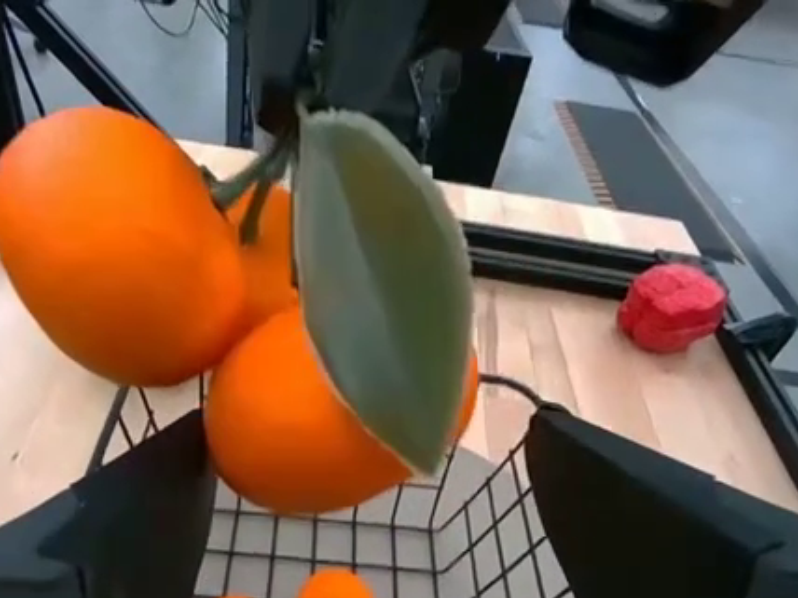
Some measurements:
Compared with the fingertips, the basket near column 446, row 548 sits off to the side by seven centimetres to the right.
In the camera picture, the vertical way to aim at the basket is down.
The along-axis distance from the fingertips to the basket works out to twenty-three centimetres.
